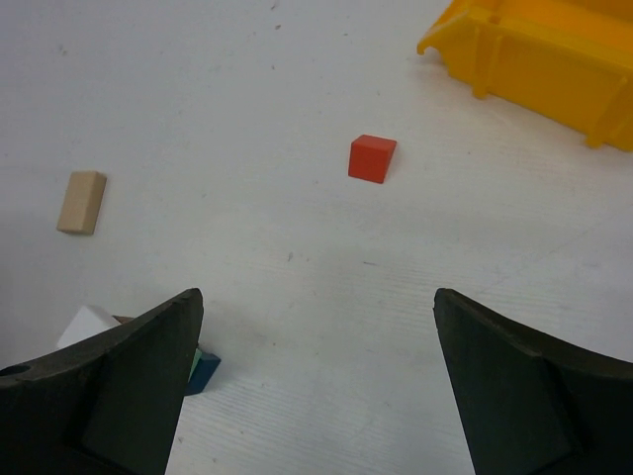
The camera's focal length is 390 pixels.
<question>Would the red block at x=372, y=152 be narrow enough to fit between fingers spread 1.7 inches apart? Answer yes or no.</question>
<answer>Yes</answer>
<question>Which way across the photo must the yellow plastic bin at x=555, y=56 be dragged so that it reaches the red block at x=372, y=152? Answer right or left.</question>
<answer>left</answer>
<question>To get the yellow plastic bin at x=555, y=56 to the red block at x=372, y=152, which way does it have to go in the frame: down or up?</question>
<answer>down</answer>
